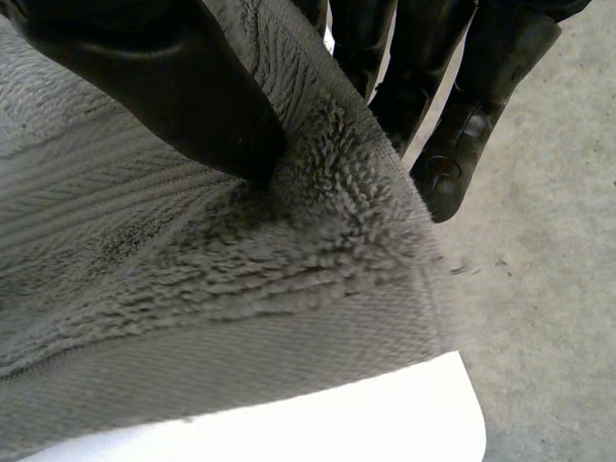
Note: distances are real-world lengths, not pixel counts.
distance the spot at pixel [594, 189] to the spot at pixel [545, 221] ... 6.6 cm.
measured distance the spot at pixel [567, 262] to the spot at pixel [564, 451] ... 26.4 cm.
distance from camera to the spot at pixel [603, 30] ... 45.7 cm.
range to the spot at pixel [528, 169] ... 52.1 cm.
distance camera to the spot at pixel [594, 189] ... 48.4 cm.
